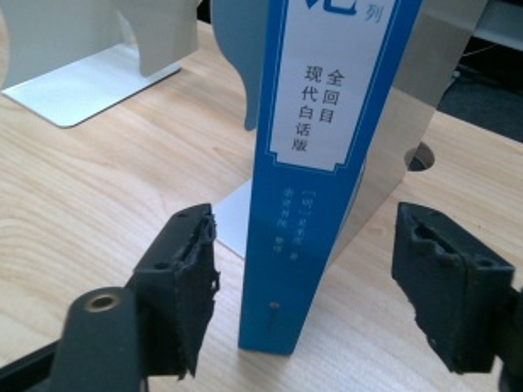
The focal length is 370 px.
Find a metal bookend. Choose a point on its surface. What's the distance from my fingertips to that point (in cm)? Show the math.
Where the fingertips would meet: at (301, 231), depth ~ 11.2 cm
Metal bookend: at (78, 65), depth ~ 35.1 cm
Ahead = object depth - fingertip depth = 35.1 - 11.2 = 23.9 cm
Right of the fingertips ~ -19.4 cm
Down from the fingertips ~ -14.2 cm
Distance = sqrt(ahead**2 + right**2 + down**2) = sqrt(23.9**2 + (-19.4)**2 + (-14.2)**2) = 33.9 cm
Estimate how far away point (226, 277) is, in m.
0.21
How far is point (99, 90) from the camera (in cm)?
32.5
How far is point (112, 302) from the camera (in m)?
0.07
